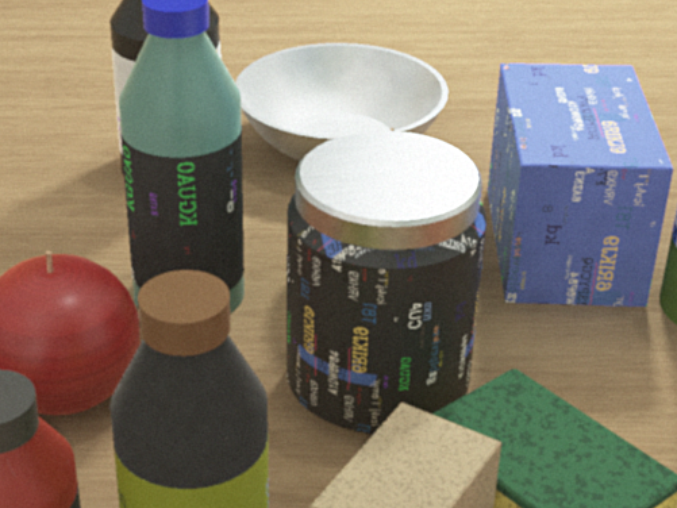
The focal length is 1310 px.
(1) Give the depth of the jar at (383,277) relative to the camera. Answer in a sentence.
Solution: The jar at (383,277) sits 53.9 cm from the camera.
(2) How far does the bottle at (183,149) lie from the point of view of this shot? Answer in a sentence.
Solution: The depth of the bottle at (183,149) is 60.2 cm.
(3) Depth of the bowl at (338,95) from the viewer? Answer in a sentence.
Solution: The bowl at (338,95) has a depth from the camera of 84.9 cm.
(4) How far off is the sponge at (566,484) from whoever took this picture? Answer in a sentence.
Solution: Seen from the camera, the sponge at (566,484) lies at a depth of 52.4 cm.
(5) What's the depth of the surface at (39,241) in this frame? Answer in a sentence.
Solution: The camera is separated from the surface at (39,241) by 72.0 cm.
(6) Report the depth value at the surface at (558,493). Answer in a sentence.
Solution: Looking through the camera, the surface at (558,493) is about 51.9 cm away.
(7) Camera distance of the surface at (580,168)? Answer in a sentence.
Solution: The z-distance from the camera to the surface at (580,168) is 63.7 cm.
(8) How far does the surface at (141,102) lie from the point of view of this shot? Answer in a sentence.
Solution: The z-distance from the camera to the surface at (141,102) is 59.8 cm.
